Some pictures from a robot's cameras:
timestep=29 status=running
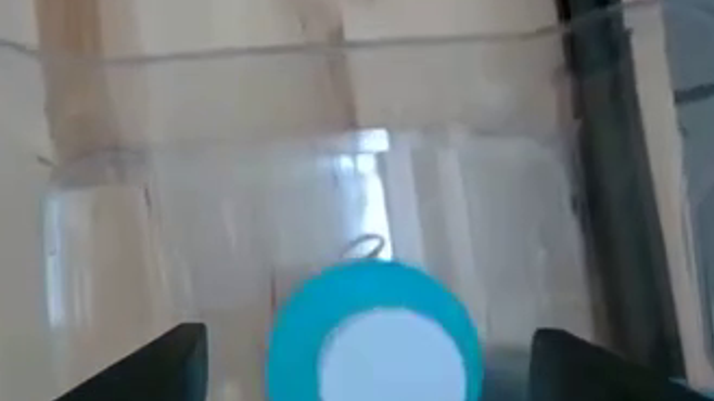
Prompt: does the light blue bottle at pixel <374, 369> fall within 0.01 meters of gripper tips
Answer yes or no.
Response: No

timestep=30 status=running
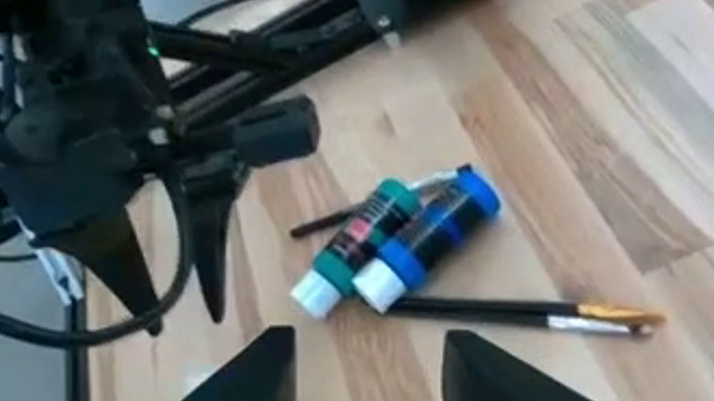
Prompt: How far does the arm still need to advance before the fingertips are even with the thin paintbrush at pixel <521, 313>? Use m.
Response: 0.262

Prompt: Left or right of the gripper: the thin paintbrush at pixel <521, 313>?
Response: right

